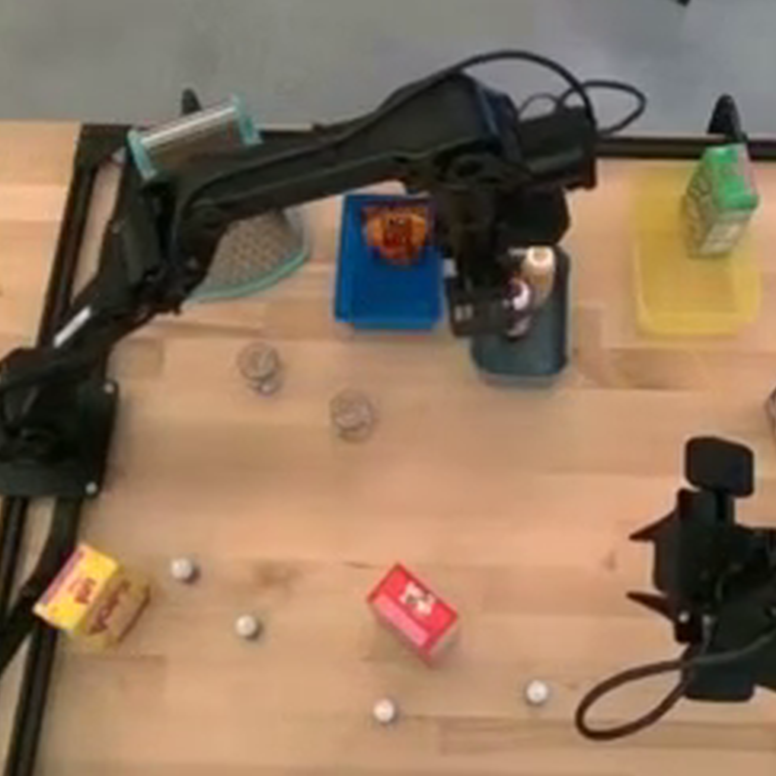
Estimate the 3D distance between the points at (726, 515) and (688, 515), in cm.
2.8
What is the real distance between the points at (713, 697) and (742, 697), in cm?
3.1
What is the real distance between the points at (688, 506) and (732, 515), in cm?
3.3
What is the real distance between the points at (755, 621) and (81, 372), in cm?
59.4
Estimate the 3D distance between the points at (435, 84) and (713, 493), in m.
0.362
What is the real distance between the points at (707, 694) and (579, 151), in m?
0.403
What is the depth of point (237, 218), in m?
0.730
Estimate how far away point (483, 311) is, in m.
0.842
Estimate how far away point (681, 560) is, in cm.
68.3
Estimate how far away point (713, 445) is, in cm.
75.4
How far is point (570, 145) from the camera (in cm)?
77.7
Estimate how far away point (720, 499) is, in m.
0.764
